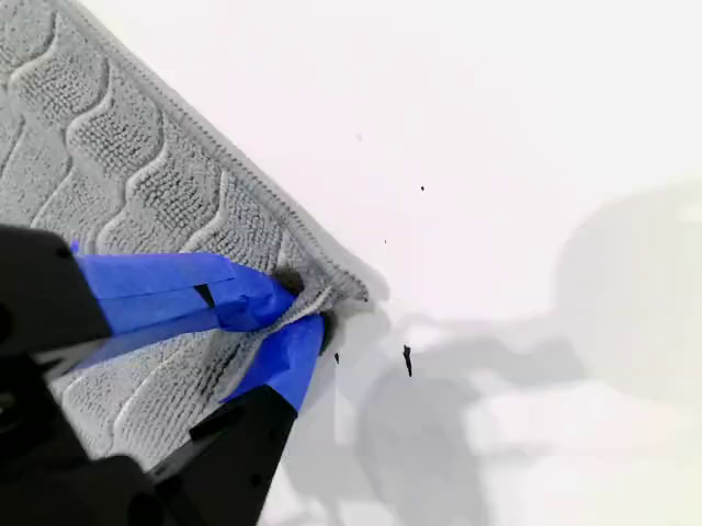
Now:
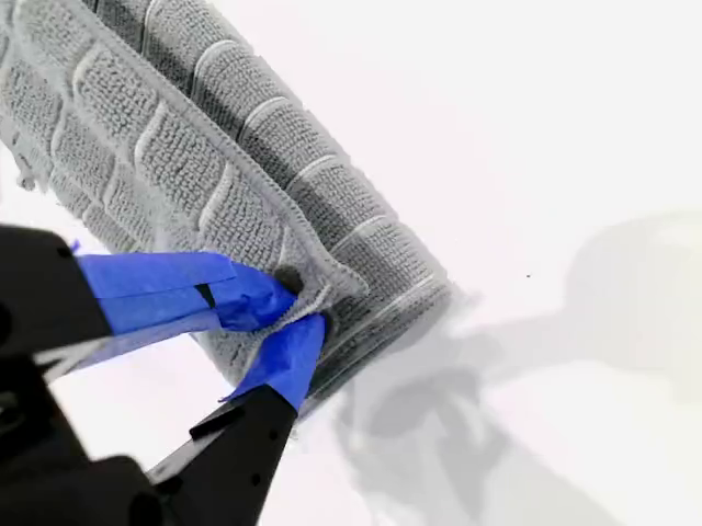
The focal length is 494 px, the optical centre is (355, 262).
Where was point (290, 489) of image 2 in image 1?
out of view
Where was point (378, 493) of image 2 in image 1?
out of view
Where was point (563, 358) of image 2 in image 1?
out of view
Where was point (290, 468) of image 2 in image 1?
out of view
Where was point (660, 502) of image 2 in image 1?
out of view
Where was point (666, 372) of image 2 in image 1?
out of view
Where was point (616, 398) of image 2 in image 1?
out of view
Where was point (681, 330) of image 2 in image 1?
out of view
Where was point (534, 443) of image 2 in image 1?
out of view
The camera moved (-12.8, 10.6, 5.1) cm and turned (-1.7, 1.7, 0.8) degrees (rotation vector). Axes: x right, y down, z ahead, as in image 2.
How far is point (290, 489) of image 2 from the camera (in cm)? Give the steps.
Match in image 1: out of view, so can't triangulate
Estimated depth ≈ 22.7 cm
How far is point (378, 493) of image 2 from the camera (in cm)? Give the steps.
Match in image 1: out of view, so can't triangulate
Estimated depth ≈ 20.6 cm
